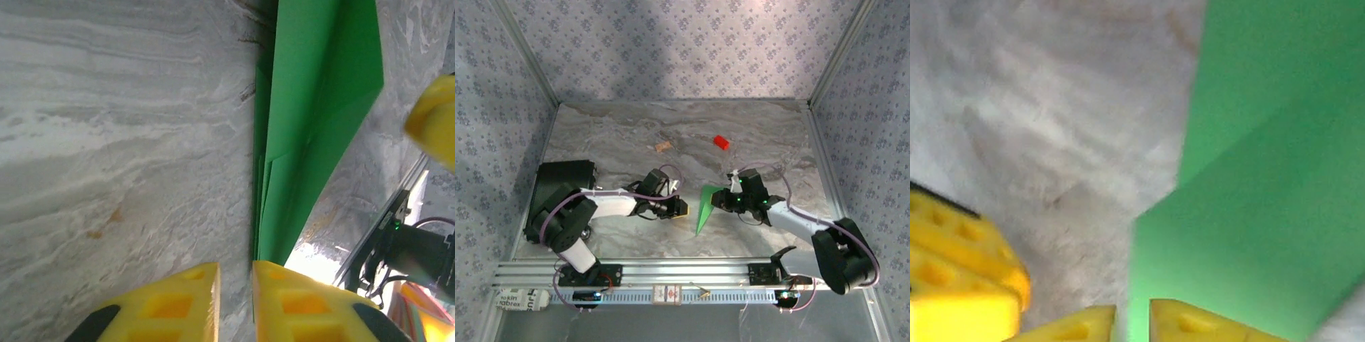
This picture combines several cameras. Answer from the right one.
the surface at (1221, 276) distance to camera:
5.9 inches
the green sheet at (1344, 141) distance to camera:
4.8 inches
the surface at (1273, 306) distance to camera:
5.5 inches
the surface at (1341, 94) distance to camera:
4.8 inches
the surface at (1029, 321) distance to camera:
9.0 inches
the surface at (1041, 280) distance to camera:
8.7 inches
